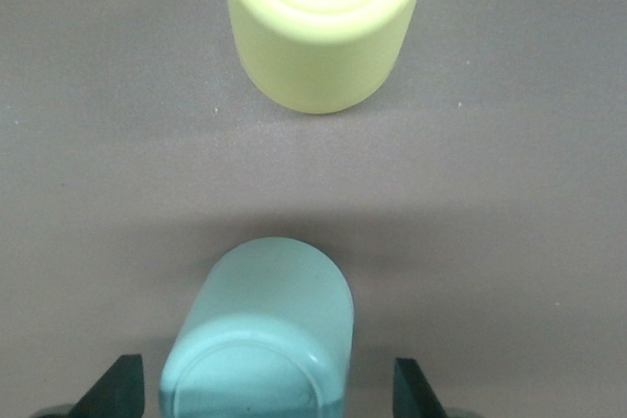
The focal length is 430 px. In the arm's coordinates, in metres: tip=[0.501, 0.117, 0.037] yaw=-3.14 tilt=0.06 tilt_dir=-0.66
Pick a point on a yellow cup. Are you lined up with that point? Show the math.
Yellow cup: at (321, 14)
Going straight down, the gripper lands at: (272, 368)
Offset right in the picture ~ 0.019 m
Offset up in the picture ~ 0.116 m
Picture right, in the arm's axes = (cos(yaw), sin(yaw)) = (cos(-3.14), sin(-3.14)) = (-1.000, -0.002)
Picture up, in the arm's axes = (-sin(yaw), cos(yaw)) = (0.002, -1.000)
Move = offset right * picture right + offset up * picture up = 0.019 * (-1.000, -0.002) + 0.116 * (0.002, -1.000) = (-0.019, -0.116) m
New position = tip + move = (0.501, 0.117) + (-0.019, -0.116) = (0.482, 0.001) m
Length of the move = sqrt((-0.019)**2 + (-0.116)**2) = 0.118 m
Lined up (within 0.02 m)? 0.118 >= 0.02, so no
